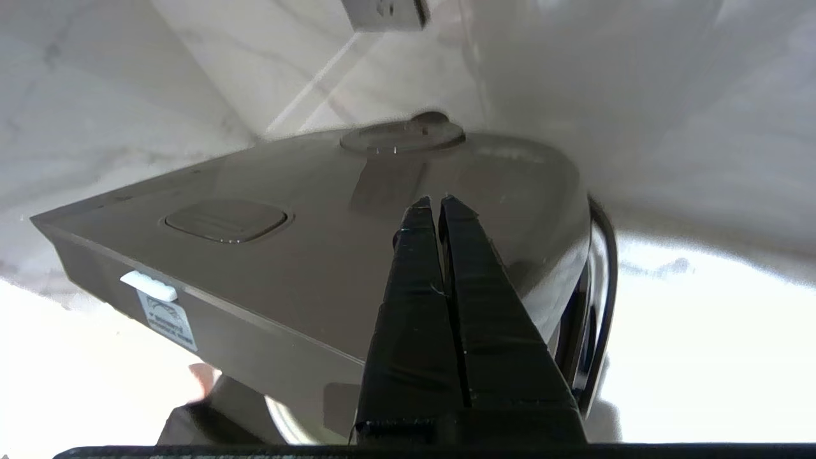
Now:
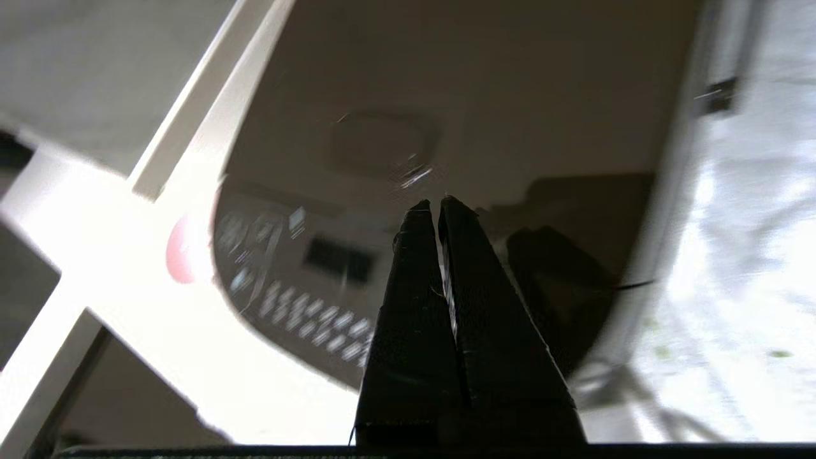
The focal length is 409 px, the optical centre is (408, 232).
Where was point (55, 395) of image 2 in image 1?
out of view
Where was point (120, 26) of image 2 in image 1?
[114, 181]
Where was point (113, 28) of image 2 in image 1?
[108, 183]
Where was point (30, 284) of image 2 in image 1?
out of view
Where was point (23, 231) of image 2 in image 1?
out of view
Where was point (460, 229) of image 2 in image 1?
on the gripper
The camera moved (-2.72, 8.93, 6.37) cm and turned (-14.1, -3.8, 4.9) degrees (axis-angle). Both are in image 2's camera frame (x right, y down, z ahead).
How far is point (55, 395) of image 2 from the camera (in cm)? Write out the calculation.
In image 1: out of view, so can't triangulate
Estimated depth ≈ 63.3 cm
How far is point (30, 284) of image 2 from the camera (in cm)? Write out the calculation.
In image 1: out of view, so can't triangulate
Estimated depth ≈ 96.8 cm
